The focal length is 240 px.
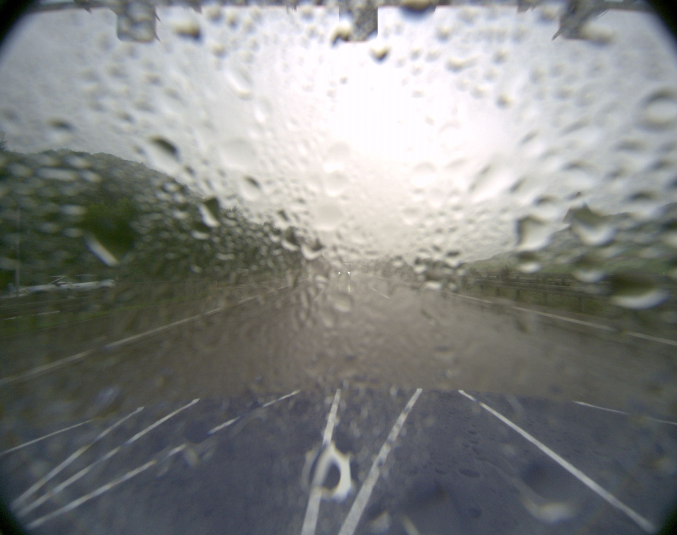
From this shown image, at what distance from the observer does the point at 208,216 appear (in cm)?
5221

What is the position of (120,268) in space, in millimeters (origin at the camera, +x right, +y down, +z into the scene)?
(-33354, -274, 36128)

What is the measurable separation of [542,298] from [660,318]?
14.2ft

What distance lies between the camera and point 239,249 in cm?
4671

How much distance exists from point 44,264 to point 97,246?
25716mm

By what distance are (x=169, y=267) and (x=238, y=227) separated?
50.0ft

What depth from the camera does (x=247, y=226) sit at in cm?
6113

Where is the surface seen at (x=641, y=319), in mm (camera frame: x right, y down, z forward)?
(7675, 1247, 6048)

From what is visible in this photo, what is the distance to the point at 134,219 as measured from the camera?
134ft

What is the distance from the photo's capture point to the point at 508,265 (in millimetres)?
48174

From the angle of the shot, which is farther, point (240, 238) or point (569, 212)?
point (240, 238)

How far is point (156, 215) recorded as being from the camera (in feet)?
131

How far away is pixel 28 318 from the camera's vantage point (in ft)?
22.1

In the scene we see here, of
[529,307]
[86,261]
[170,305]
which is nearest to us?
[529,307]

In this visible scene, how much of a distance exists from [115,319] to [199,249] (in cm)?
3938

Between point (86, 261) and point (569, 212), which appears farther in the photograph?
point (86, 261)

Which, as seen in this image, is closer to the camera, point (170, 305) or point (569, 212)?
point (569, 212)

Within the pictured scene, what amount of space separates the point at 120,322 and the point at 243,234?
42582 mm

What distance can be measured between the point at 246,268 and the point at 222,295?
3289cm

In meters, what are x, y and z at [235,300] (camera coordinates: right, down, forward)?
(-5.76, 1.69, 13.17)

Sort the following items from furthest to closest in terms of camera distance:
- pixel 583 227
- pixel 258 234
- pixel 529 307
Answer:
pixel 258 234 > pixel 529 307 > pixel 583 227

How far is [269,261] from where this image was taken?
61.0 meters

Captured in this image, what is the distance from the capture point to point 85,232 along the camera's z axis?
37061mm
